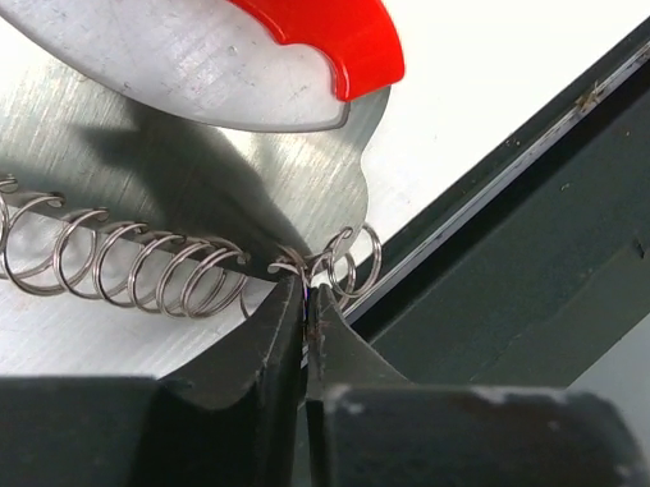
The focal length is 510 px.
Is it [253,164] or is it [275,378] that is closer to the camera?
[275,378]

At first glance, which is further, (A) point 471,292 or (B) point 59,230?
(A) point 471,292

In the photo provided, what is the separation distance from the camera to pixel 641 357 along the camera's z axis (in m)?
0.294

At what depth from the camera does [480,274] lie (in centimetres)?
19.8

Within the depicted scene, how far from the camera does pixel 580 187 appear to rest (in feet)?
0.653

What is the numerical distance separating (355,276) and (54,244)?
0.295 ft

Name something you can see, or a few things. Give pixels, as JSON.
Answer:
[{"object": "keyring", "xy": [187, 278]}]

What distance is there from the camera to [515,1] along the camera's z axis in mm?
144

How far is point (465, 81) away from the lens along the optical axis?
0.150 metres

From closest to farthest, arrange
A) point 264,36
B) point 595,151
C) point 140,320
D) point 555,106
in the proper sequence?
point 264,36
point 140,320
point 555,106
point 595,151

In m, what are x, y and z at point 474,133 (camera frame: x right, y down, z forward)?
(0.048, -0.035, 0.161)

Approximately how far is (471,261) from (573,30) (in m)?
0.086

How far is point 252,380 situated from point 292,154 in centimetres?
7.4

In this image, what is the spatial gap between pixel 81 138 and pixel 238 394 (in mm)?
75

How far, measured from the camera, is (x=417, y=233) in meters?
0.177

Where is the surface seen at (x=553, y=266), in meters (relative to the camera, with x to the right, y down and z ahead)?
(0.097, 0.010, 0.213)

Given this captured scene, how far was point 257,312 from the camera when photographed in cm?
11.3

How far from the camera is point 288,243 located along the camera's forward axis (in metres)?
0.151
